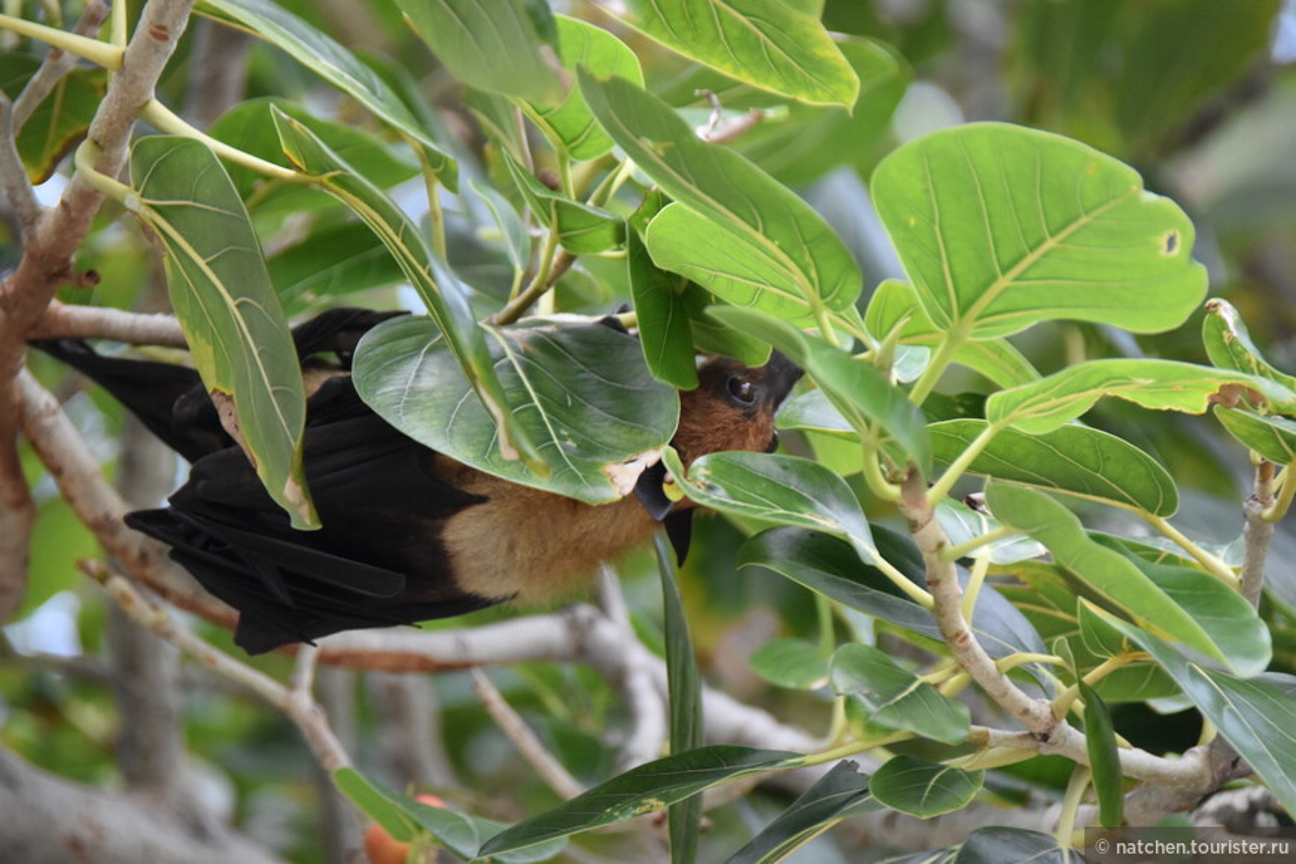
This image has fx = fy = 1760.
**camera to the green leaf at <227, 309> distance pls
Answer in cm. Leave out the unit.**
49.7

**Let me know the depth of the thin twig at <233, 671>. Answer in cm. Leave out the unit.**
70.8

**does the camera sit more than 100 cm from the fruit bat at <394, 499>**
Nope.

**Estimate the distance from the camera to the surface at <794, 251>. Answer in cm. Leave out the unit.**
47.0

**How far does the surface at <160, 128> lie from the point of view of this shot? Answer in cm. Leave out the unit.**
50.6

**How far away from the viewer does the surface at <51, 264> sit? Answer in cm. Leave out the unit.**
57.4

